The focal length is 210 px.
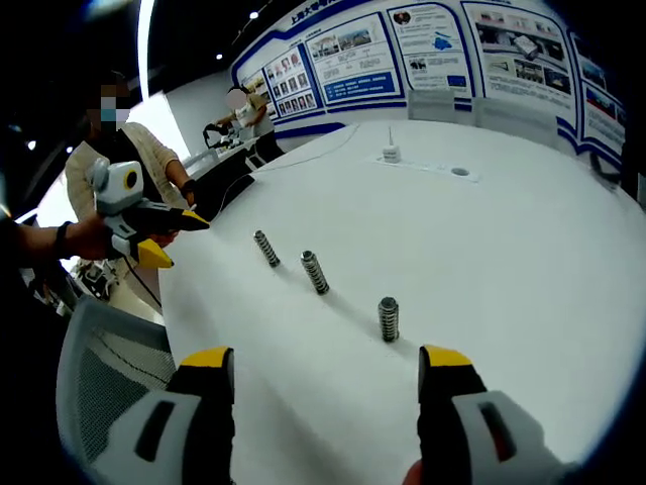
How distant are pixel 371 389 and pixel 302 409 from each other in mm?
63

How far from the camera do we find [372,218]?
32.3 centimetres

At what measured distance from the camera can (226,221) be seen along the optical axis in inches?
18.63

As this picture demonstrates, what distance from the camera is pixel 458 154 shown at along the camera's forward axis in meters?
0.443

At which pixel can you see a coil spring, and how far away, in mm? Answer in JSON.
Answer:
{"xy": [389, 316], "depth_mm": 146}

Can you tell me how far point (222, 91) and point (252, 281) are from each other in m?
5.071

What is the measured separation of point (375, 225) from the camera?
308 millimetres

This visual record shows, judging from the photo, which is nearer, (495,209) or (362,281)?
(362,281)

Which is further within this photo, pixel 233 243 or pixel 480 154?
pixel 480 154

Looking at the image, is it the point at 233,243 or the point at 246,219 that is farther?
the point at 246,219

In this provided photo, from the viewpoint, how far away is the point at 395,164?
46.3cm

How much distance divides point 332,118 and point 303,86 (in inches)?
27.94

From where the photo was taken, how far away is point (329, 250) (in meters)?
0.295

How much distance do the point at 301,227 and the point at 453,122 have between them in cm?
177.2

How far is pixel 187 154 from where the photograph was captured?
128.75 inches

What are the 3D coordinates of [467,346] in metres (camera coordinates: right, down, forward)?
(0.127, 0.087, 0.147)

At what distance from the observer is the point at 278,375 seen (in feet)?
0.582

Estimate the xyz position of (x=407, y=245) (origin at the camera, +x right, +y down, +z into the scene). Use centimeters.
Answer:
(10.4, -0.6, 26.2)
